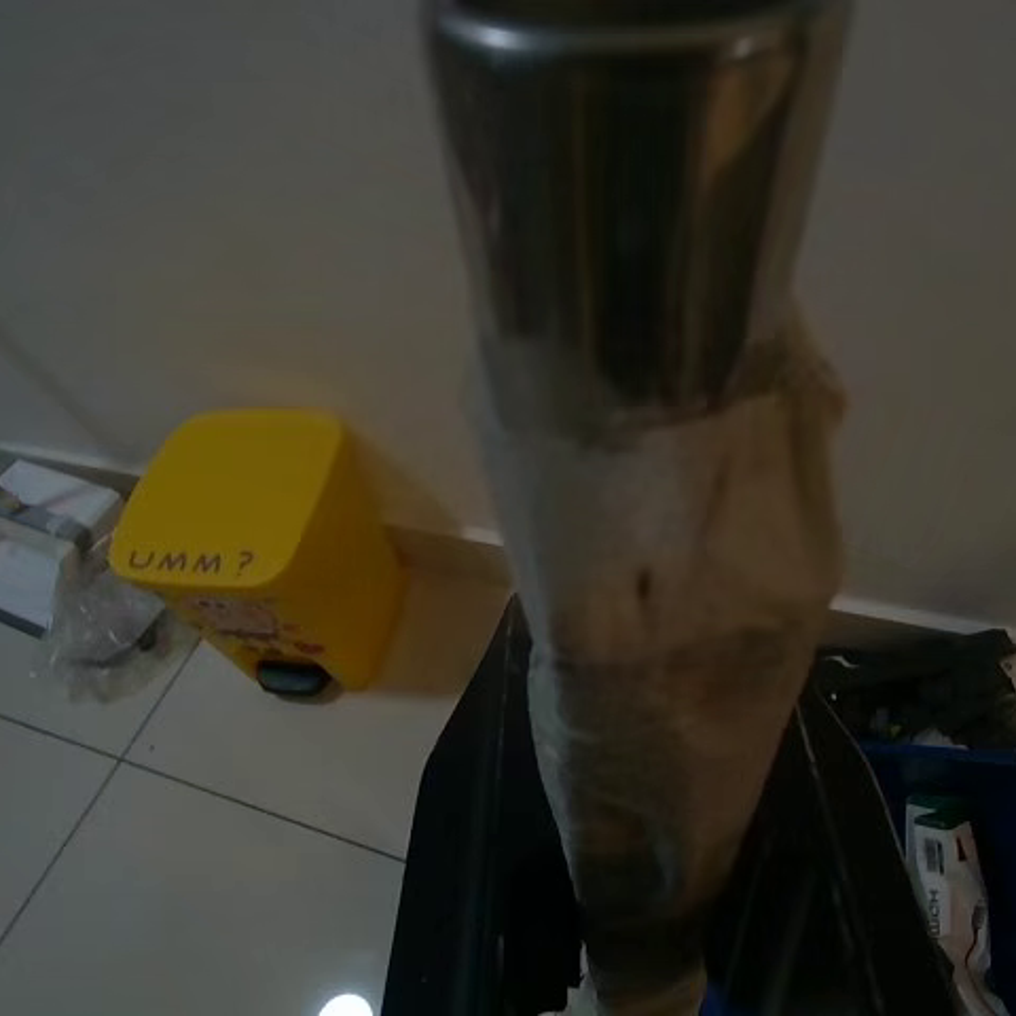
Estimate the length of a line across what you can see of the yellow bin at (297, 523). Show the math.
Actual size ≈ 27.1 cm
Edges: (209, 638), (352, 452)
Size in the image = sqrt((352 - 209)^2 + (638 - 452)^2) = 235 px
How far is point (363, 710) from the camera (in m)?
1.057
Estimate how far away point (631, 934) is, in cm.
6.9
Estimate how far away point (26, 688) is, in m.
1.166
